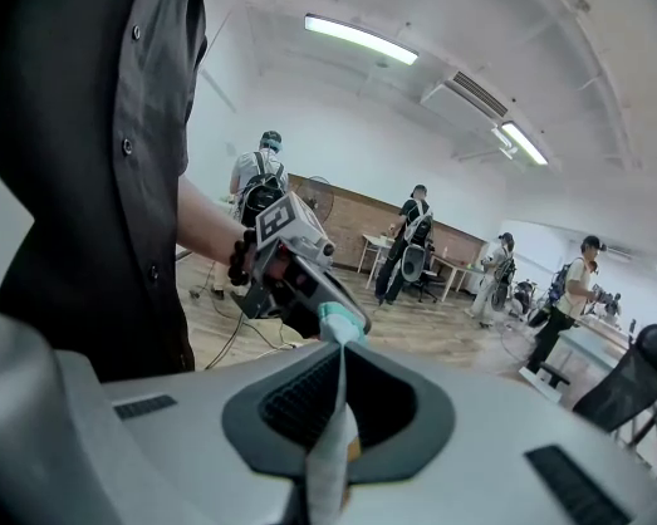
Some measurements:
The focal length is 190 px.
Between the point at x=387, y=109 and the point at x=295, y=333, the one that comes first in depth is the point at x=295, y=333.
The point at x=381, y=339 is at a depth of 1.7 m.
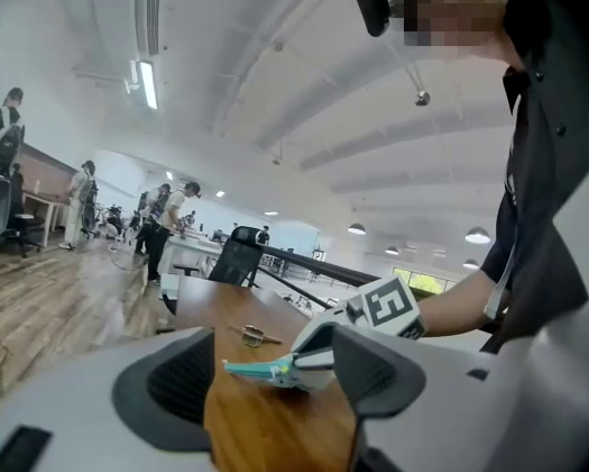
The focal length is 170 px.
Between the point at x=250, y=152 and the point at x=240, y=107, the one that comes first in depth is the point at x=240, y=107.
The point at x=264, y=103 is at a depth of 2.7 m.
